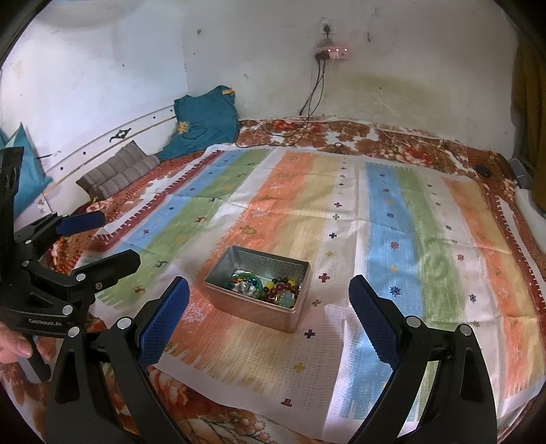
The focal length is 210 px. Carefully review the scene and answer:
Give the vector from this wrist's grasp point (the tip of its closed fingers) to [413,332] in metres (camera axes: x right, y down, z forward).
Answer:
(0.053, 0.006, -0.070)

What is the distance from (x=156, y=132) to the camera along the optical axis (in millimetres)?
1030

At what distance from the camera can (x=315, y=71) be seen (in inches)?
34.21

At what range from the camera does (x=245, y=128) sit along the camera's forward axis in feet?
3.511

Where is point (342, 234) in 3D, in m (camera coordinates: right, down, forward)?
(0.154, 0.023, 0.442)

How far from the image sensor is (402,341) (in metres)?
0.061

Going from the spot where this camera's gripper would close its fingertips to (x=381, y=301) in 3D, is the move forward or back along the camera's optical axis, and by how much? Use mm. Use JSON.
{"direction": "back", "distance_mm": 46}

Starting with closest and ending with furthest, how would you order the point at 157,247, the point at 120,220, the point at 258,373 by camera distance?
1. the point at 258,373
2. the point at 157,247
3. the point at 120,220

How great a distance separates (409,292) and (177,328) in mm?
405

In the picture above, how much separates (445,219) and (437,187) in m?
0.202

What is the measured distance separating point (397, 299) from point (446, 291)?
0.121 m

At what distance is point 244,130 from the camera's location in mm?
1056

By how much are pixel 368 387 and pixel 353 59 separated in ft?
3.939

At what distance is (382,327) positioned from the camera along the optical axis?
7.4 centimetres

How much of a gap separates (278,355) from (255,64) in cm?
130.5

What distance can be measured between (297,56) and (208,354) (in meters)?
1.243

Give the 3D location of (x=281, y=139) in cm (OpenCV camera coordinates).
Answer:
(4.4, -40.2, 94.9)

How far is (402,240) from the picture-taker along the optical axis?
40.4 cm

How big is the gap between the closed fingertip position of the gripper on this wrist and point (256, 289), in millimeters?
238

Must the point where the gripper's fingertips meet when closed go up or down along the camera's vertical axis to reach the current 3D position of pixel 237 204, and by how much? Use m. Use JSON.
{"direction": "up", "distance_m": 0.089}

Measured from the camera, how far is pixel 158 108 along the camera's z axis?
1.012m

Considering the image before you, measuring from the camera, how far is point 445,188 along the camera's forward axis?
0.565 meters

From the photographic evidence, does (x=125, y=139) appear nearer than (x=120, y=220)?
No

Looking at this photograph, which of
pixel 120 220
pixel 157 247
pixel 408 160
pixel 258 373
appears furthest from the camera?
pixel 408 160

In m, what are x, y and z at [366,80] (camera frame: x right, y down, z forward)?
(0.470, -0.714, 0.792)

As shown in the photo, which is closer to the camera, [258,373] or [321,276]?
[258,373]

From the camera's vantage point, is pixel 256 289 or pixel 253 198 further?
pixel 253 198
